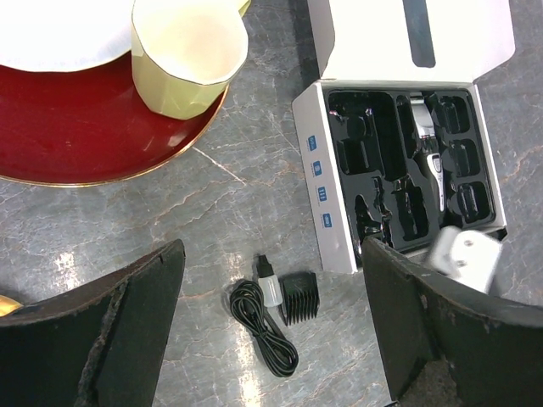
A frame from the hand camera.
Input: Is the black comb attachment offset to the left relative to the end effector?
Output: No.
Input: In the image, is the small bottle down or up with respect to the box near (383, 46)?
Output: Down.
Input: Is 5 inches forward too far, in the sense that the gripper's fingertips would go past the box near (383, 46)?
Output: No.
Input: one word, left or right: which side of the box near (383, 46) is the black comb attachment on in the picture?
Output: Left.
Input: Where the box near (383, 46) is the reference, is the small bottle right or left of it in the photo?
Output: Left.
Input: To head to the black comb attachment, should the box near (383, 46) move down or up in the image?
Output: Down.
